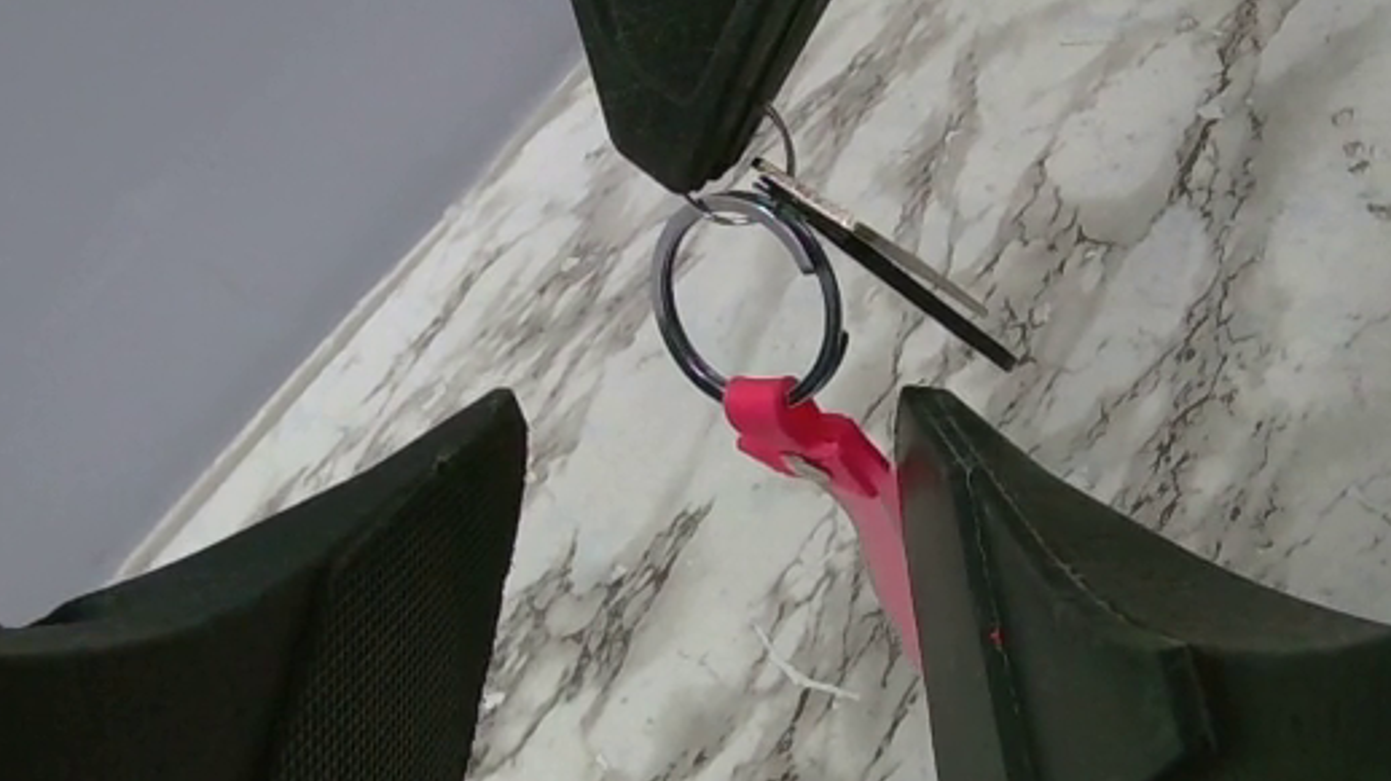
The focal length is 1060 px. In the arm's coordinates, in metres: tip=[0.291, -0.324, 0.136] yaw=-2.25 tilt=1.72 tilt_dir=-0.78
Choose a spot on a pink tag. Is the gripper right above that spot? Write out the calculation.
Pink tag: at (801, 441)
Where the gripper would land: (1068, 748)
Gap right in the picture ≈ 0.009 m, after correcting for the viewing angle (in raw pixels, the point is left of the landing spot)
Gap up in the picture ≈ -0.005 m, after correcting for the viewing angle (in raw pixels, the point is above the landing spot)
Picture right, in the arm's axes = (cos(yaw), sin(yaw)) = (cos(-2.25), sin(-2.25)) = (-0.628, -0.778)
Picture up, in the arm's axes = (-sin(yaw), cos(yaw)) = (0.778, -0.628)
Move = gap right × picture right + gap up × picture up = 0.009 × (-0.628, -0.778) + (-0.005) × (0.778, -0.628) = (-0.010, -0.004) m
Goal = tip + move = (0.291, -0.324) + (-0.010, -0.004) = (0.281, -0.328) m
Distance to move = √((-0.010)² + (-0.004)²) = 0.011 m
Lined up (within 0.02 m)? 0.011 < 0.02, so yes
